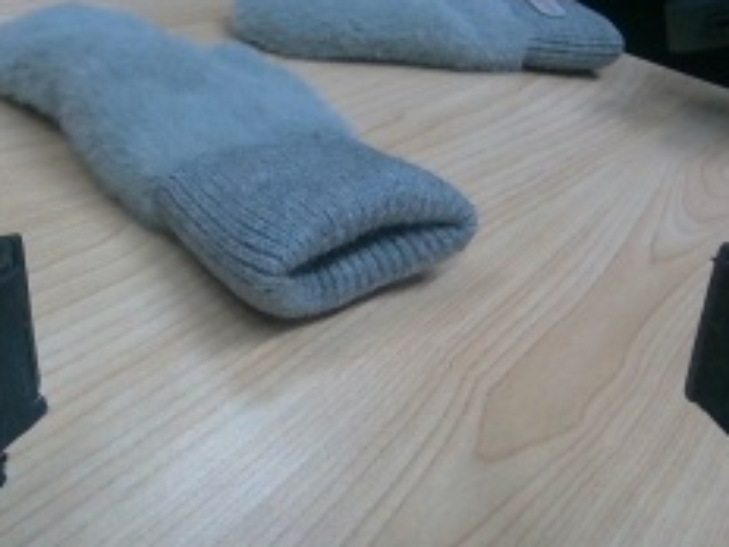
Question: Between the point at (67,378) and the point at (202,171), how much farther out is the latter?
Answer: 1.4 in.

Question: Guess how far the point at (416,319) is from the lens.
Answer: 8.3 in.

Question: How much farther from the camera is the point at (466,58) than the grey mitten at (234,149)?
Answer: 6.6 in.

